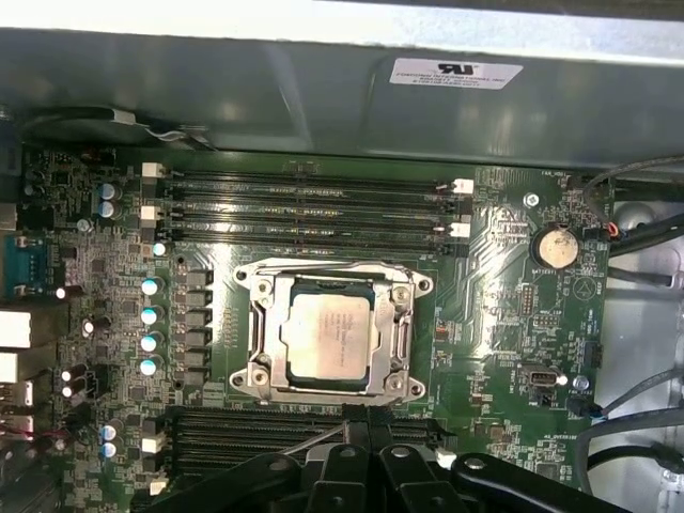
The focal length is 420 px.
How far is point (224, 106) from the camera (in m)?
0.151
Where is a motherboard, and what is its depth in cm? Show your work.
Location: (224, 296)
Opposite edges: (31, 330), (599, 330)
Size in the image = 599 - 31 = 568 px
Physical size ≈ 28.6 cm
Depth = focal length * physical size / size in the image = 420 * 28.6 / 568 = 21.1 cm
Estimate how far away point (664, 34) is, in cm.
6.8
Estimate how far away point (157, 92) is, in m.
0.141
